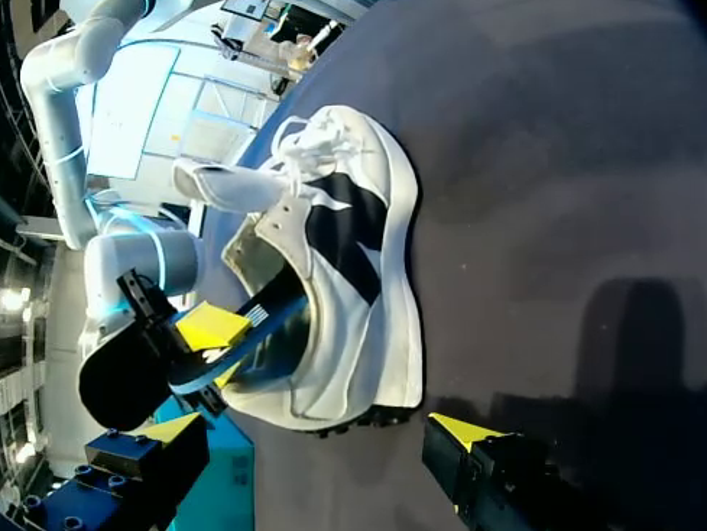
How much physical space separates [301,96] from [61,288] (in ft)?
24.536

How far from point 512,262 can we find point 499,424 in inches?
3.66

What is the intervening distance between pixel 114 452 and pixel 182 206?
4.612 m

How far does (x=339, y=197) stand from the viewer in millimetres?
206

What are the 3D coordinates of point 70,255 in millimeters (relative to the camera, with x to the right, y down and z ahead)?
(-6279, -491, 4676)

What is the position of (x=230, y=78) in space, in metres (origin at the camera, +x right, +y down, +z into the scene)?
(-1.365, -2.300, 2.966)

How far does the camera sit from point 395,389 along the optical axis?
0.188 m

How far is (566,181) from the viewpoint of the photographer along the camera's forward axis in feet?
0.461

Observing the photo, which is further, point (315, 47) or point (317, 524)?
point (315, 47)

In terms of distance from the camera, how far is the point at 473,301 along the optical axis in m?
0.179

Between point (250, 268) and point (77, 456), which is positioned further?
point (77, 456)

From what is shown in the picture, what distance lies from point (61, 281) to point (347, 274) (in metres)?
7.719

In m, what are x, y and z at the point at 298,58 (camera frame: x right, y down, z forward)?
(-0.394, -1.770, 2.131)

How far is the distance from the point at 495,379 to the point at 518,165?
5.14 inches

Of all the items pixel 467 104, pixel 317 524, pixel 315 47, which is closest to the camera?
pixel 467 104

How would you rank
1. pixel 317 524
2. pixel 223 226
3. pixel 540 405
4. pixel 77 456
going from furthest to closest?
pixel 77 456
pixel 223 226
pixel 317 524
pixel 540 405

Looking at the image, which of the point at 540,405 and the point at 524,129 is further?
the point at 524,129

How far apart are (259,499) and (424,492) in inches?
12.98

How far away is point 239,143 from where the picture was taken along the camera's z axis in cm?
344.7

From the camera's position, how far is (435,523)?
0.148 meters

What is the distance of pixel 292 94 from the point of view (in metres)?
0.524

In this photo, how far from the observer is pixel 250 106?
3.109 m

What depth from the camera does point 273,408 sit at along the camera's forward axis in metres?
0.160
